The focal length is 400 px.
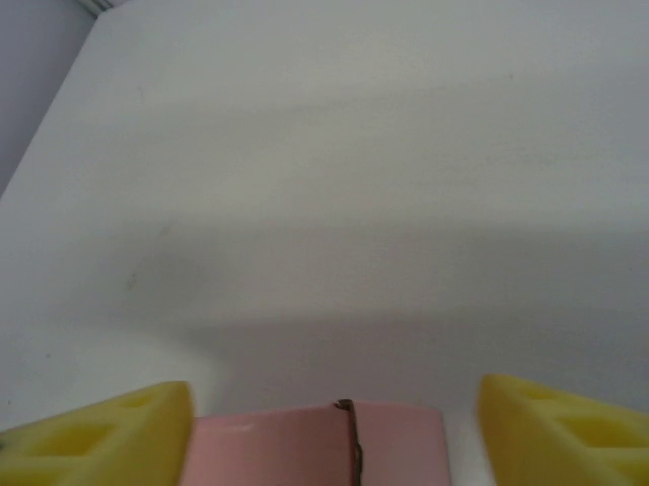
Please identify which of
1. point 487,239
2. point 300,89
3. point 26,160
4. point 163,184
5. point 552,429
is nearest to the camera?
point 552,429

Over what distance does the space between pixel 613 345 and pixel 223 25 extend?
1.457ft

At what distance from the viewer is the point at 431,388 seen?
0.621ft

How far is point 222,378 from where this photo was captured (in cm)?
24.9

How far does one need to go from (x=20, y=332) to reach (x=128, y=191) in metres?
0.17

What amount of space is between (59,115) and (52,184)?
0.14 metres

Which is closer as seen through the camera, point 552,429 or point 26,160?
point 552,429

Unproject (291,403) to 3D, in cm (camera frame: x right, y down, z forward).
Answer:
(-2.0, 9.0, 22.0)

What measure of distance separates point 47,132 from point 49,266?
0.25 metres

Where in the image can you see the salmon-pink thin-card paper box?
(275, 448)

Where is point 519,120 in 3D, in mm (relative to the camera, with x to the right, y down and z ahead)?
(108, -68, 220)

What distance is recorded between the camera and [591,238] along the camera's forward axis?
0.595 feet

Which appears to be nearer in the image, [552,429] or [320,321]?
[552,429]

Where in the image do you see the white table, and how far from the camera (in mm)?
(335, 182), 266 mm

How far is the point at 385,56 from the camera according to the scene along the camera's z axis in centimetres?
29.0

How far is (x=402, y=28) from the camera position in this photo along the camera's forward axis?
29.3cm

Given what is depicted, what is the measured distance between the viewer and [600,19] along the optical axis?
22.1 centimetres

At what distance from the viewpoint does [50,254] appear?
0.41m

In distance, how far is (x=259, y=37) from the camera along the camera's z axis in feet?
1.25
